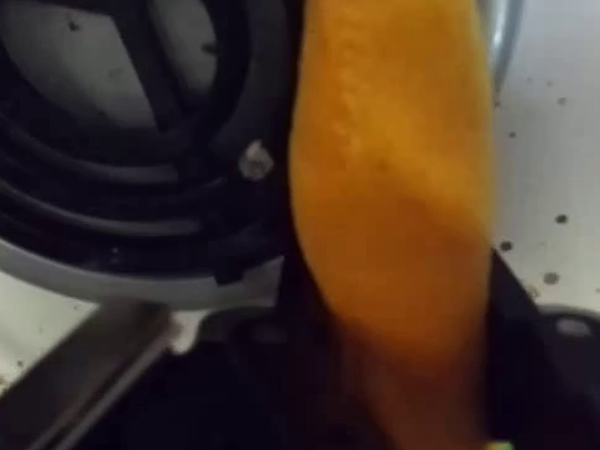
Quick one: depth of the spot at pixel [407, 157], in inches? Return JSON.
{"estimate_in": 5.0}
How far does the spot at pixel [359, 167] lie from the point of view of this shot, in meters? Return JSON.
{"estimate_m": 0.127}
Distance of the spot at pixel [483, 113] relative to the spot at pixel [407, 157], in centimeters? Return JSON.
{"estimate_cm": 1.4}
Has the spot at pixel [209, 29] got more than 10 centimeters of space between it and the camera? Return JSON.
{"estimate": true}
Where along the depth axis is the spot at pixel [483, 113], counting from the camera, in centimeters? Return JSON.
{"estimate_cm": 13.2}
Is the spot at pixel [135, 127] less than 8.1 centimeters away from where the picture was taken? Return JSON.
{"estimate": false}
